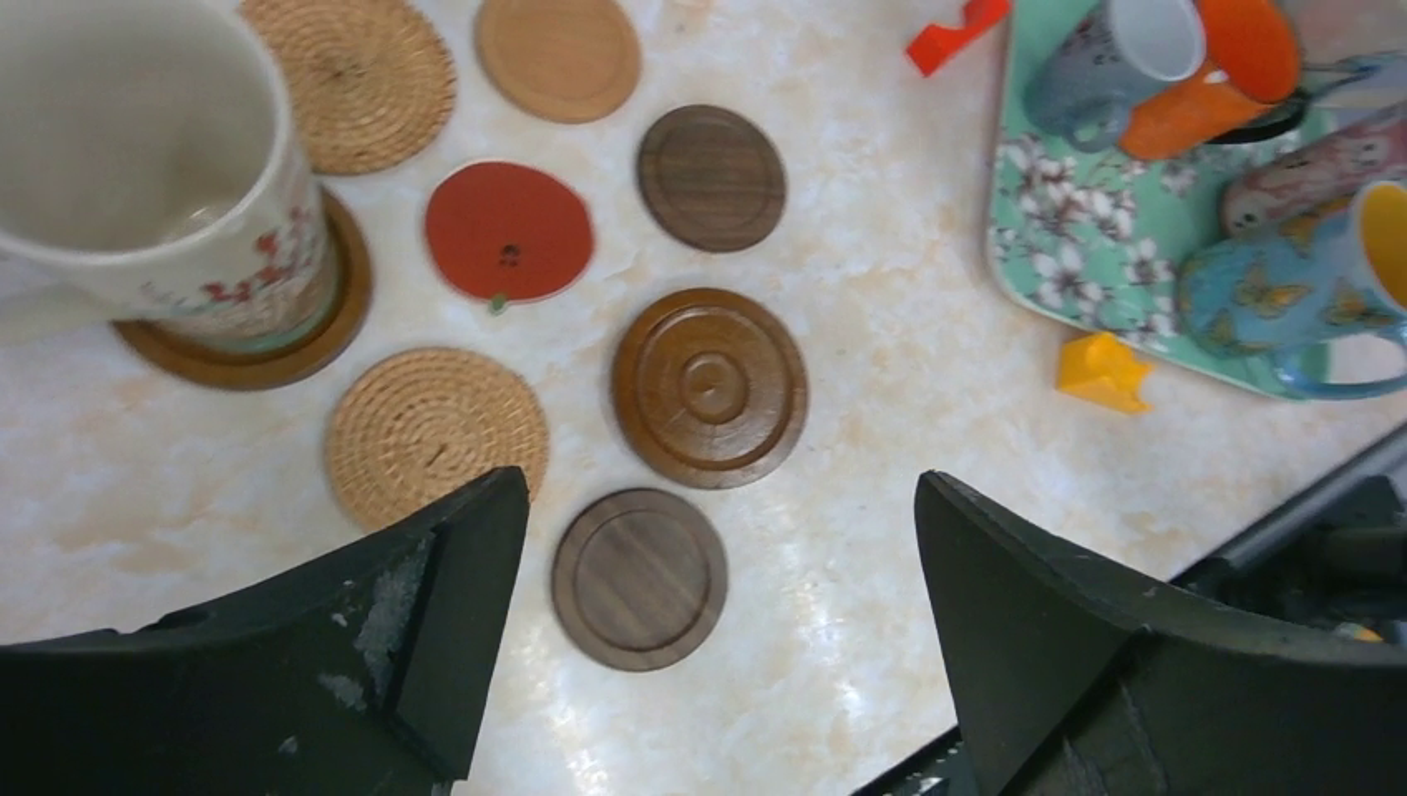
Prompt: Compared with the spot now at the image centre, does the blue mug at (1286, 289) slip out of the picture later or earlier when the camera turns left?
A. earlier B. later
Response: A.

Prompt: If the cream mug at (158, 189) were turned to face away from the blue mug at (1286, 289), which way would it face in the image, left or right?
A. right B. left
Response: B.

